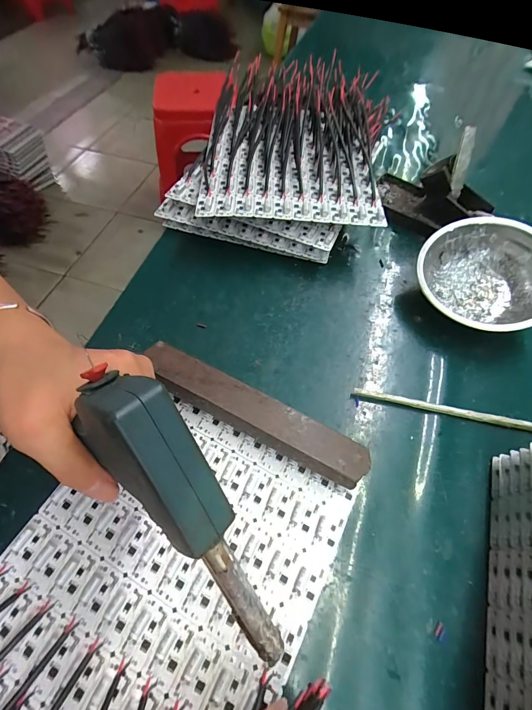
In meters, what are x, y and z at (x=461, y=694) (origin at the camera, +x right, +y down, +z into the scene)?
(0.118, 0.205, 0.205)

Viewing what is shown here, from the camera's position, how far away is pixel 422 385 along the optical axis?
30.4 centimetres

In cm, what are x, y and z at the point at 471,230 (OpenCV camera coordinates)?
(21.5, -13.0, 35.4)

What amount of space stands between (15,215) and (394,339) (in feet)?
4.451

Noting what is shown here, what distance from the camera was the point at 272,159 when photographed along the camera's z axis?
39.7cm

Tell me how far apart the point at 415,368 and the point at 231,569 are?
0.236 m

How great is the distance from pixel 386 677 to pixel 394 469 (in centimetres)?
12.7

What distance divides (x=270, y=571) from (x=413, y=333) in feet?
0.815

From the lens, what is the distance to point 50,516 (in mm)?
241

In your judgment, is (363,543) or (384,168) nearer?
(363,543)

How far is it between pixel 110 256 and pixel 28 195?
318 millimetres

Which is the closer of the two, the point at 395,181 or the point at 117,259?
the point at 395,181

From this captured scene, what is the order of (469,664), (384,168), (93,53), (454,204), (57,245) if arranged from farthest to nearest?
(93,53) → (57,245) → (384,168) → (454,204) → (469,664)

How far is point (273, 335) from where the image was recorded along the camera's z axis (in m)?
0.330

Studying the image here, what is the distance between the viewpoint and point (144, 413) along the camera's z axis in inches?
5.57

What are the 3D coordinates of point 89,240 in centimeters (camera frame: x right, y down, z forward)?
(-68.1, -44.3, 130.9)

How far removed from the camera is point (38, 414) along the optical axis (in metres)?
0.171

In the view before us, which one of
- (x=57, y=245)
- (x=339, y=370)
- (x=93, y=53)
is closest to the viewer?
(x=339, y=370)

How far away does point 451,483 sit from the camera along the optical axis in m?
0.268

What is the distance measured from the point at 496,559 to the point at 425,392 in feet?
0.420

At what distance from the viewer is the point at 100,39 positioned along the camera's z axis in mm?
1986

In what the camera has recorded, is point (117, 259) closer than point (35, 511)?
No

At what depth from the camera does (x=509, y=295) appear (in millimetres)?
349
